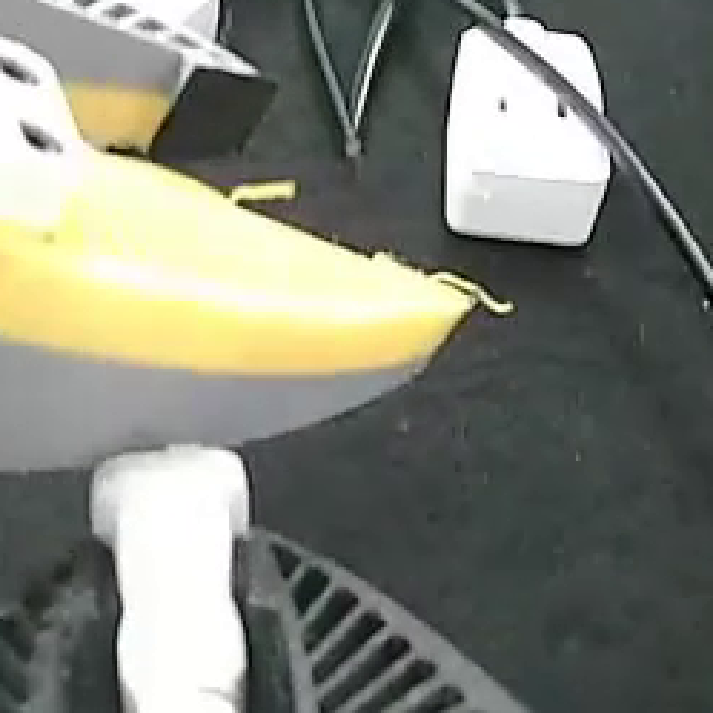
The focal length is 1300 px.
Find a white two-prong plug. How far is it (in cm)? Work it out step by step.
Position in the image: (176, 651)
Endpoints: (121, 687), (247, 683)
Size in pixels = sqrt((247 - 121)^2 + (687 - 683)^2) = 126 px
Physical size: about 1.1 cm
Depth = focal length * physical size / size in pixels = 1300 * 1.1 / 126 = 11.3 cm
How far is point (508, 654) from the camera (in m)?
0.211
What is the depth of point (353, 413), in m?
0.235
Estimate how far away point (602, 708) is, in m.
0.207
